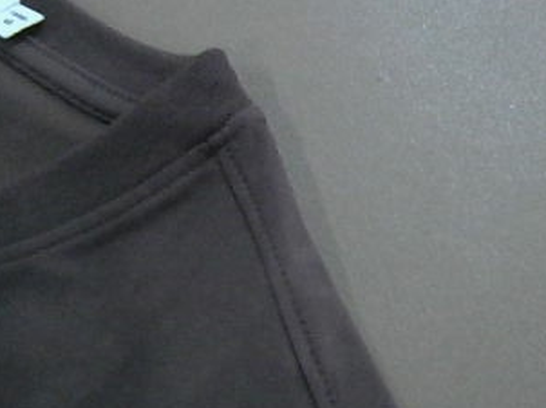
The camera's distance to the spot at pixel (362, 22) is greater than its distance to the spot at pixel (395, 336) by 3.5 cm.
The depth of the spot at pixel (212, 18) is 22.2 cm.
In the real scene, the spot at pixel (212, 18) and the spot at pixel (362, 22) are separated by 4.0 cm, point to point.
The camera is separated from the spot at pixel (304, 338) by 18.2 cm.
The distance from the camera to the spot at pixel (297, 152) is 20.2 cm.
